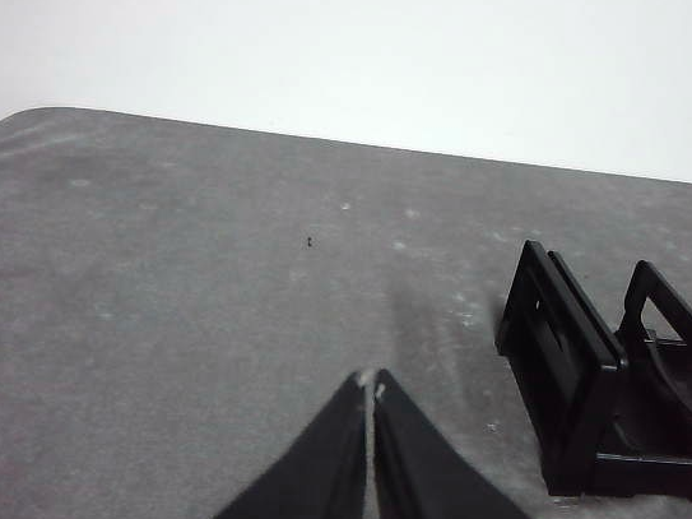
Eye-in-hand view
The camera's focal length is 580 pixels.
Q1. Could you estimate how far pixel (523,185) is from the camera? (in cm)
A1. About 67.1 centimetres.

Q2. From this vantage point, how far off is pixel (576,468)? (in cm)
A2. The camera is 27.5 centimetres from pixel (576,468).

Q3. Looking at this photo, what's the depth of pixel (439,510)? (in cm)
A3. The depth is 7.3 centimetres.

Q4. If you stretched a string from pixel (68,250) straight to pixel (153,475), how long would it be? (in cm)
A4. Somewhere around 22.4 centimetres.

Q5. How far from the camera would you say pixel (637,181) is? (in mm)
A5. That's 736 millimetres.

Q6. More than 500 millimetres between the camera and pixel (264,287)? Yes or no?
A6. no

